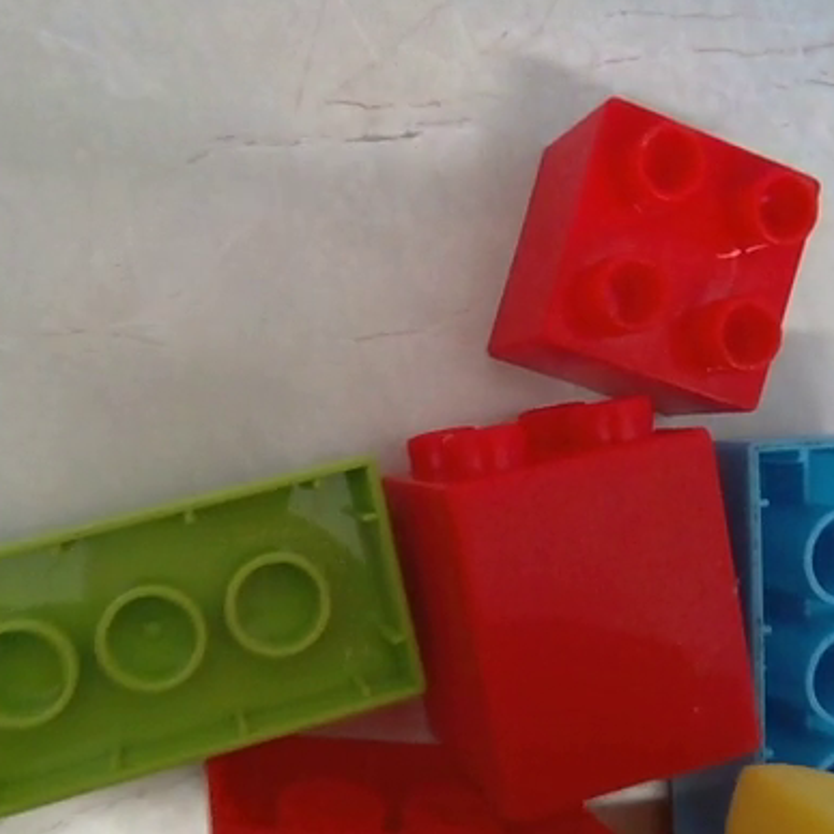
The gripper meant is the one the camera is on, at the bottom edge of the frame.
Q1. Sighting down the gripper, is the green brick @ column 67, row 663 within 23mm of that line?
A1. No

